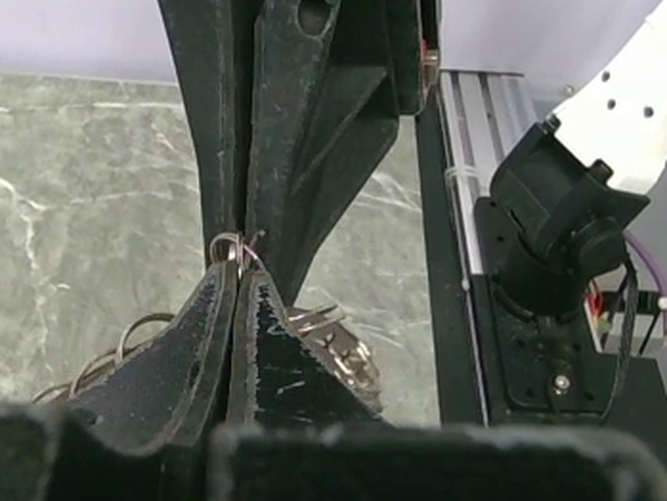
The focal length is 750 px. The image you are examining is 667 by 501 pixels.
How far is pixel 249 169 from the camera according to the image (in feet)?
0.580

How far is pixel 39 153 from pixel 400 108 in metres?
0.517

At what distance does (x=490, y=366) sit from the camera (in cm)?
54.6

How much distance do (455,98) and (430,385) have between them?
33.4 cm

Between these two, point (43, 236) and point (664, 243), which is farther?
point (664, 243)

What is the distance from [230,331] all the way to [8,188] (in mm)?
576

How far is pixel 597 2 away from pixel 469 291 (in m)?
0.336

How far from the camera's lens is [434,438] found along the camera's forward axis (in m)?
0.034

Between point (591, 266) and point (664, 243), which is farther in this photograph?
point (664, 243)

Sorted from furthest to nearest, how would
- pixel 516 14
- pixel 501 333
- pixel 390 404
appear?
pixel 516 14
pixel 501 333
pixel 390 404

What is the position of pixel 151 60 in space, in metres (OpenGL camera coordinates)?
(-0.192, 0.201, -0.768)

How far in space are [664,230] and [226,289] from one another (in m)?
0.607

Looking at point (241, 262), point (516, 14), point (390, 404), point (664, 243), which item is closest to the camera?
point (241, 262)

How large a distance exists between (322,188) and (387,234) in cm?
42.8

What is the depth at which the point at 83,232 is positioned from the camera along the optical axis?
592mm

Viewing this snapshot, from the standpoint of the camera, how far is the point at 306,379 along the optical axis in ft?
0.298

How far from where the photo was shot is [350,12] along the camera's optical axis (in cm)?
18.2

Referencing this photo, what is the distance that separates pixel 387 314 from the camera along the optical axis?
0.571 meters

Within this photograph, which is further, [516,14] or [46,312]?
[516,14]

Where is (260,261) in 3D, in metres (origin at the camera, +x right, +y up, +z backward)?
(-0.017, -0.002, -0.171)

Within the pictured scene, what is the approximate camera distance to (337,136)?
0.191m

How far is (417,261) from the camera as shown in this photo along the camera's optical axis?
60.9 centimetres

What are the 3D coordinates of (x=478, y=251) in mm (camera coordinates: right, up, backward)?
(117, 0, -621)
